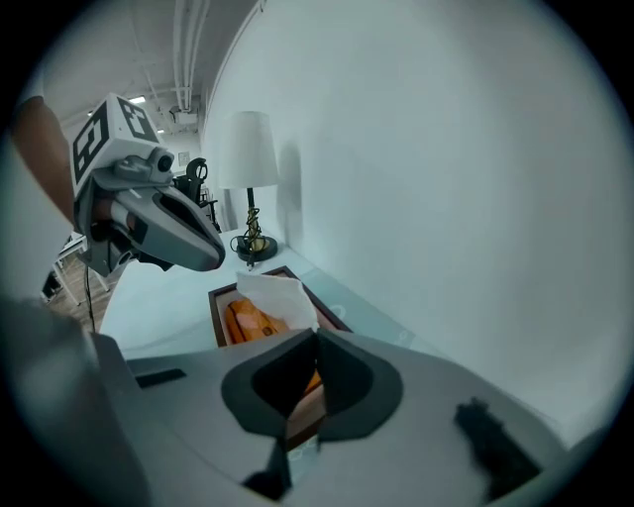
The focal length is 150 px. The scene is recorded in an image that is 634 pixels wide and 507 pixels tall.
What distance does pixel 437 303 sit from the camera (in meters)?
0.197

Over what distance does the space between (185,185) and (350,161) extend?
119.6cm

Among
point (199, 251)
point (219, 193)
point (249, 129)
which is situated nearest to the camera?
point (199, 251)

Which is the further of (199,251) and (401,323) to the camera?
(401,323)

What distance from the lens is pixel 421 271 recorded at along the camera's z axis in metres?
0.209

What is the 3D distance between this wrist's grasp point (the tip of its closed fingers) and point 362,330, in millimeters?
196

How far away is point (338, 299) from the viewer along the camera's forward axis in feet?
1.040

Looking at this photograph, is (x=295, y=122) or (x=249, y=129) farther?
(x=295, y=122)

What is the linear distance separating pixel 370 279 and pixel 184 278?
47.7 centimetres

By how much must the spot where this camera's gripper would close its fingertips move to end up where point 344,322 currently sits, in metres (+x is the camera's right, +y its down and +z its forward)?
(0.058, 0.082, 0.165)

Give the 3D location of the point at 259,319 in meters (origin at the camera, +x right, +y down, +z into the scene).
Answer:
(-0.069, 0.078, 0.160)

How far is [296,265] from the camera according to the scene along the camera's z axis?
41.1cm

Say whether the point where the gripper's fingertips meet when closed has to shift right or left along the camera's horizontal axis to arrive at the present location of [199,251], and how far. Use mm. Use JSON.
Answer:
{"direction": "left", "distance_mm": 90}

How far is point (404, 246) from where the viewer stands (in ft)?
0.724

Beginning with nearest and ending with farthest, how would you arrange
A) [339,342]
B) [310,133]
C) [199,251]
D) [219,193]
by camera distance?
[339,342], [199,251], [310,133], [219,193]

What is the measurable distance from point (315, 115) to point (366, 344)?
1.336 feet

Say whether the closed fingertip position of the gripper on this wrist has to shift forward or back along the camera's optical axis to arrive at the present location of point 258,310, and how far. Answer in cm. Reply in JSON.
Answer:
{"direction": "forward", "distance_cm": 6.3}

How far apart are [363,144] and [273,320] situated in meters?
0.300

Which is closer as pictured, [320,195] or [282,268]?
[282,268]

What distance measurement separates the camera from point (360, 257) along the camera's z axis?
29.7 centimetres

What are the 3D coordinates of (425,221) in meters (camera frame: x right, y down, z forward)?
(0.155, -0.045, 0.186)

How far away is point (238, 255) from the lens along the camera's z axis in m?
0.431

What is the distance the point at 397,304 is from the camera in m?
0.255

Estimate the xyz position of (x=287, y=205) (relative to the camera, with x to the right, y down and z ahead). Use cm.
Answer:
(-9.3, -14.6, 44.6)

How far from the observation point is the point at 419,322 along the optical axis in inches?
8.88

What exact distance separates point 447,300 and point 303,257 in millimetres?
364

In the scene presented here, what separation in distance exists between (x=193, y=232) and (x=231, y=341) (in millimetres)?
117
